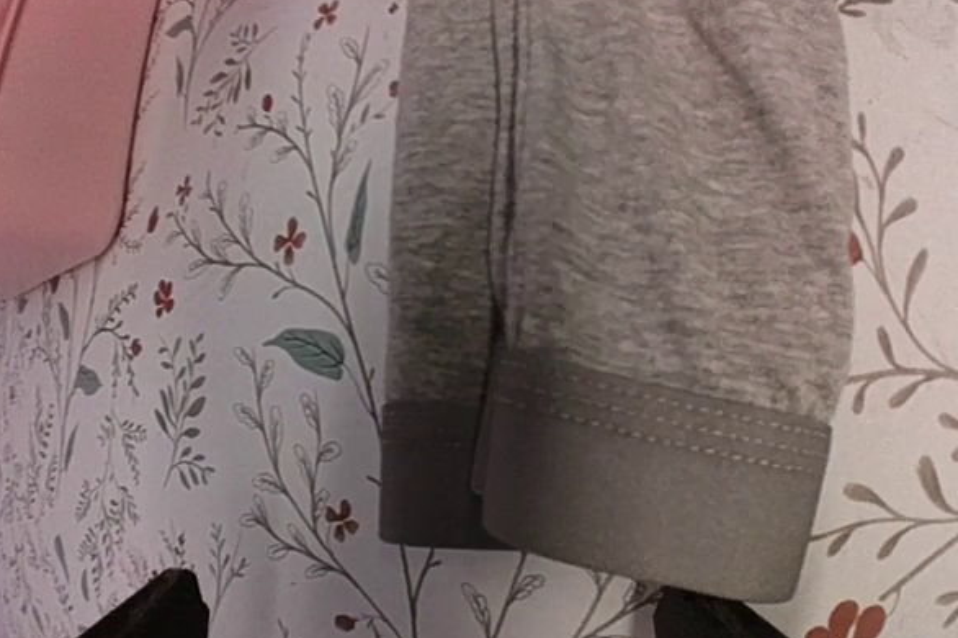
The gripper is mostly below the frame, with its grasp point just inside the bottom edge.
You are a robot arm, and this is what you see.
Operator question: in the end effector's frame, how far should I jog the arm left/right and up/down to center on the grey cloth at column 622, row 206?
right: 3.2 centimeters, up: 6.7 centimeters

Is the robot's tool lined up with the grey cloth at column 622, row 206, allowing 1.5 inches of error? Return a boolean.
false

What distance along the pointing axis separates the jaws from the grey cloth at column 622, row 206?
approximately 2.7 centimeters

